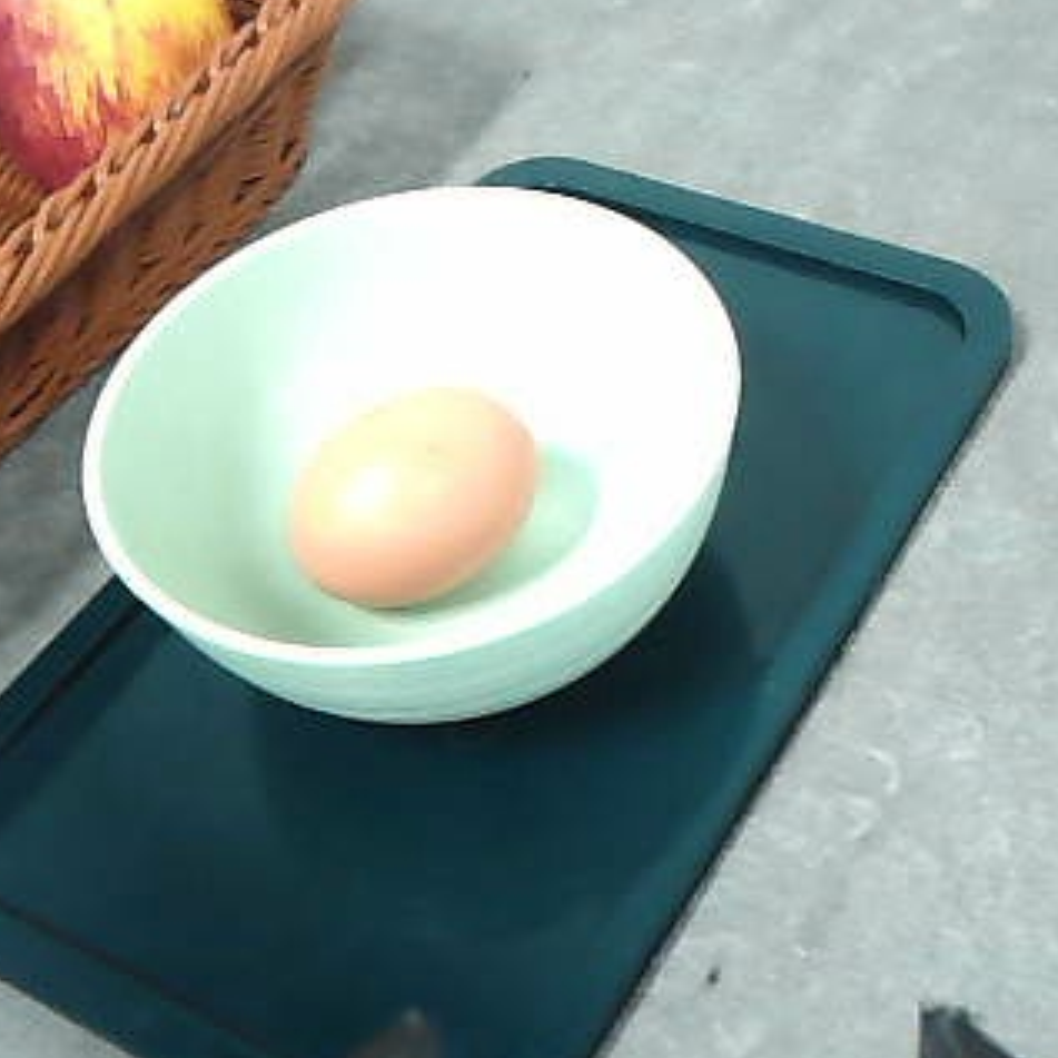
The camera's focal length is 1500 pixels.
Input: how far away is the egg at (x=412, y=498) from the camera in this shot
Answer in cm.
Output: 32.6 cm
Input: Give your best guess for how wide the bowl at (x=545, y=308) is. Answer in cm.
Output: 12.8 cm
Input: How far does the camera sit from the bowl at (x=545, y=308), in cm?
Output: 34.5 cm
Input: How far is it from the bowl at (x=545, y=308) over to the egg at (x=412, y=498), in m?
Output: 0.057 m
